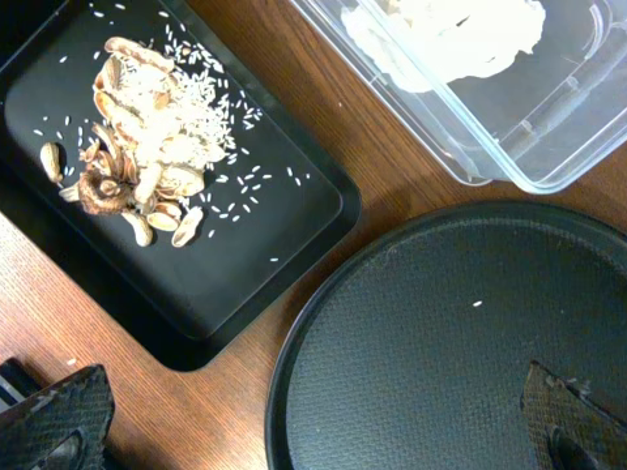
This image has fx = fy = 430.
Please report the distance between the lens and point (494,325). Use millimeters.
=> Approximately 344 mm.
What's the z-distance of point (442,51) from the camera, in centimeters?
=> It's 29.0 cm away.
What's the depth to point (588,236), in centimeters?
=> Maybe 33.0 cm.
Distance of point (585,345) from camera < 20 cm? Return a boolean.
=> False
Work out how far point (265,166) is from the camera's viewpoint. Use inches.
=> I'd say 12.9 in.
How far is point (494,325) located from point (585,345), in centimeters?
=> Close to 8.2 cm.
